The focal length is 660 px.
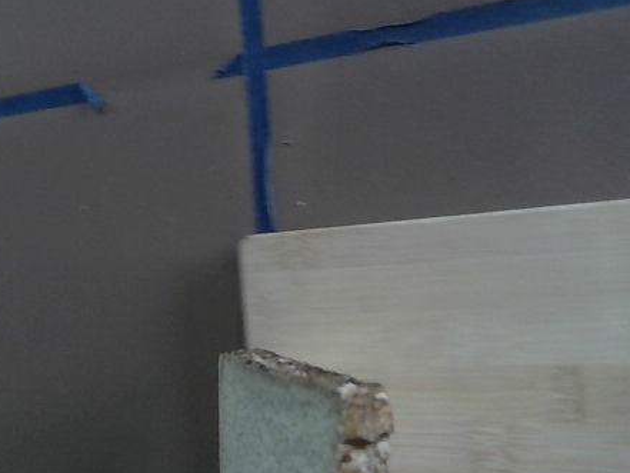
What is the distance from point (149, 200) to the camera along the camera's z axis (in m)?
0.263

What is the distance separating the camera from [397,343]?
22.0cm

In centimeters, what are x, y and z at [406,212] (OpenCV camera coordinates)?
(3.2, -0.9, 23.6)

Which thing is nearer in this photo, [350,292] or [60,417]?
[350,292]

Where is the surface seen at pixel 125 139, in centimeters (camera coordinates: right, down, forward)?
(-7.8, -4.0, 26.5)

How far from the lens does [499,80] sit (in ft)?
0.758

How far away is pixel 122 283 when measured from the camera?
266 millimetres

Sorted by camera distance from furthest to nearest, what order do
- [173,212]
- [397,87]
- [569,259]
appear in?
[173,212] → [397,87] → [569,259]

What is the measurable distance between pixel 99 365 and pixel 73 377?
0.014 metres

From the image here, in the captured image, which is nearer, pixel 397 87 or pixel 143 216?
pixel 397 87

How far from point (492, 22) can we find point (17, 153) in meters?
0.198

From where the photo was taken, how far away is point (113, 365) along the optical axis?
0.880 feet

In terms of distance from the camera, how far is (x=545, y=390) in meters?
0.210

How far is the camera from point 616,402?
0.672 ft

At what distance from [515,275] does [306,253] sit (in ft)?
0.223

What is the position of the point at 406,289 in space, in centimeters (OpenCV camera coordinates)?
(3.0, 1.7, 22.0)

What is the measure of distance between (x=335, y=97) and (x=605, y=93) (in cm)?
9.1

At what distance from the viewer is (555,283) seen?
0.688ft

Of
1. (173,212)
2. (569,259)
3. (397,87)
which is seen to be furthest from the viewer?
(173,212)

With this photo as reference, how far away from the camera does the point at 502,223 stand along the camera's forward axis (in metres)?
0.214

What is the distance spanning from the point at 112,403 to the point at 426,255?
0.145m

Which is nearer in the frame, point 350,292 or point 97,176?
point 350,292

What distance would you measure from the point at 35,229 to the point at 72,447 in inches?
3.69
